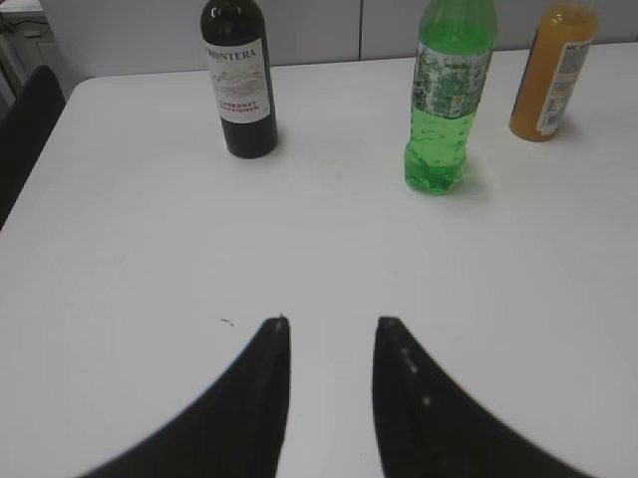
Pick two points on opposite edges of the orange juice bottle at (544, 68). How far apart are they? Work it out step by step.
True span ≈ 5.4 cm
Opposite edges: (526, 61), (576, 81)
Span in the image = √((576 - 526)² + (81 - 61)²) = 54 px
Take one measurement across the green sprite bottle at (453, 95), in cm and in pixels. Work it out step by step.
True span ≈ 5.9 cm
Opposite edges: (412, 91), (480, 99)
Span in the image = √((480 - 412)² + (99 - 91)²) = 68 px
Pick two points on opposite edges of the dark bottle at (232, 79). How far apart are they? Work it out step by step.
True span ≈ 6.0 cm
Opposite edges: (211, 82), (271, 75)
Span in the image = √((271 - 211)² + (82 - 75)²) = 60 px
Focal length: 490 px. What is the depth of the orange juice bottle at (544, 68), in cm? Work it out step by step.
Depth = focal length × true span / span in the image = 490 × 5.4 / 54 = 49.0 cm
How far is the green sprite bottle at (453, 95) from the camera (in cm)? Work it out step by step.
Depth = focal length × true span / span in the image = 490 × 5.9 / 68 = 42.5 cm
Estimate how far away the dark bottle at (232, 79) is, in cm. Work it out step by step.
Depth = focal length × true span / span in the image = 490 × 6.0 / 60 = 49.0 cm
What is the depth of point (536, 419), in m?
0.347
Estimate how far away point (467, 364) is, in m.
0.377
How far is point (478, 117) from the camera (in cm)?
61.0
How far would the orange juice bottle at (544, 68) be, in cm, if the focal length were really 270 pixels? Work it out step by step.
Depth = focal length × true span / span in the image = 270 × 5.4 / 54 = 27.0 cm
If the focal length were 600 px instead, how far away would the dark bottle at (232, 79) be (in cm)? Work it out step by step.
Depth = focal length × true span / span in the image = 600 × 6.0 / 60 = 60.0 cm
